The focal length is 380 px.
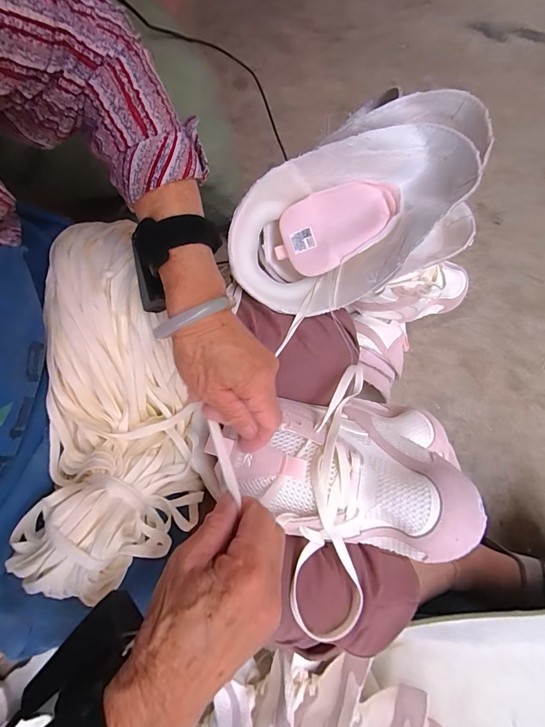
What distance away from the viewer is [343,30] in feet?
2.976

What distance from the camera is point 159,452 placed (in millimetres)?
356

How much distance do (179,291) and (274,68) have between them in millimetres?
981

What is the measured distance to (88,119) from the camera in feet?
0.829

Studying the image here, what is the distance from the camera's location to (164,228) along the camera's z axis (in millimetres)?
257

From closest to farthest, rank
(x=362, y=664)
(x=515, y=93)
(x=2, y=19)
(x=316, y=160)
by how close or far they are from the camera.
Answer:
1. (x=2, y=19)
2. (x=316, y=160)
3. (x=362, y=664)
4. (x=515, y=93)

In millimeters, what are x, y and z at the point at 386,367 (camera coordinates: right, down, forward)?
(169, 1, 578)

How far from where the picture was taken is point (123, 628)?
0.858 feet

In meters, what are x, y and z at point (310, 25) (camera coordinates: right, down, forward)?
(0.105, -0.927, 0.913)

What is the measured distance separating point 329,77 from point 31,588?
1117 mm

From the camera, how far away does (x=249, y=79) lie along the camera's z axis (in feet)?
2.857

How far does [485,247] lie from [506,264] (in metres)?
0.054

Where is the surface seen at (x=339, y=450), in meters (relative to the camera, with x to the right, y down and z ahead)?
(0.054, 0.068, 0.324)

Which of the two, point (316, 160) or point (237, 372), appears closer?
point (237, 372)

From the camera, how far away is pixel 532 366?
0.763m

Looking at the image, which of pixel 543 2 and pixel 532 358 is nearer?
pixel 532 358

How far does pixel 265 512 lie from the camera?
0.278 metres

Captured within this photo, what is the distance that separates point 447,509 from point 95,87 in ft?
1.258

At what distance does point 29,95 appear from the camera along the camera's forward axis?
0.708ft

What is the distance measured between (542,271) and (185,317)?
0.827m

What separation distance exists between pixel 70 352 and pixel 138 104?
0.201m

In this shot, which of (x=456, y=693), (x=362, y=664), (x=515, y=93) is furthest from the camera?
(x=515, y=93)
